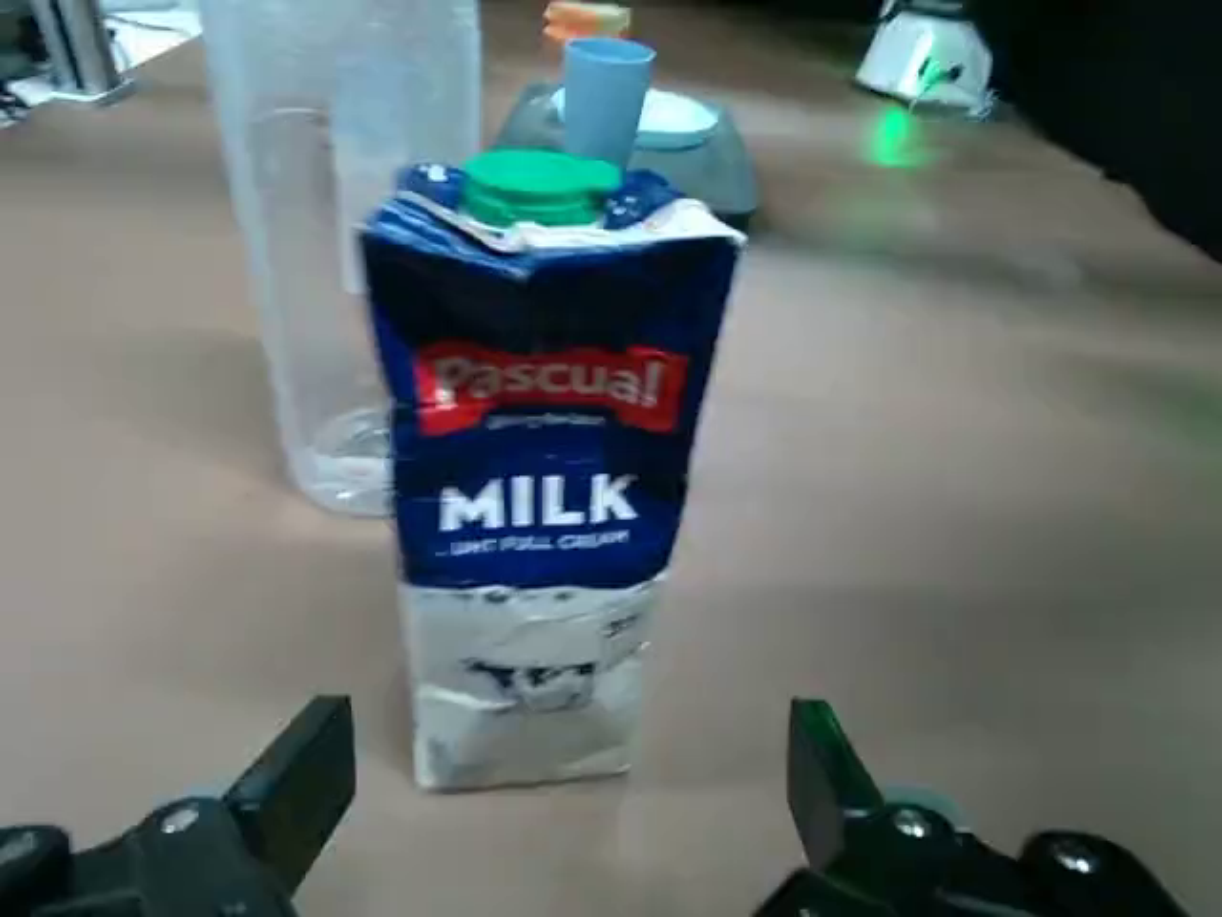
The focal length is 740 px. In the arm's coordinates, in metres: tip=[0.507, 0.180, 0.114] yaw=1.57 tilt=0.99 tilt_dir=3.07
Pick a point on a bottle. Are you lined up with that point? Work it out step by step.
Bottle: at (337, 94)
Spot straight below the gripper: (550, 906)
Gap right in the image ≈ -0.091 m
Gap up in the image ≈ 0.173 m
Image right, in the arm's axes = (cos(yaw), sin(yaw)) = (cos(1.57), sin(1.57)) = (0.001, 1.000)
Image up, in the arm's axes = (-sin(yaw), cos(yaw)) = (-1.000, 0.001)
Move = gap right · image right + gap up · image up = -0.091 · (0.001, 1.000) + 0.173 · (-1.000, 0.001) = (-0.173, -0.091) m
Target = tip + move = (0.507, 0.180) + (-0.173, -0.091) = (0.334, 0.089) m
Distance to move = √((-0.173)² + (-0.091)²) = 0.195 m
Lined up (within 0.02 m)? 0.195 ≥ 0.02, so no
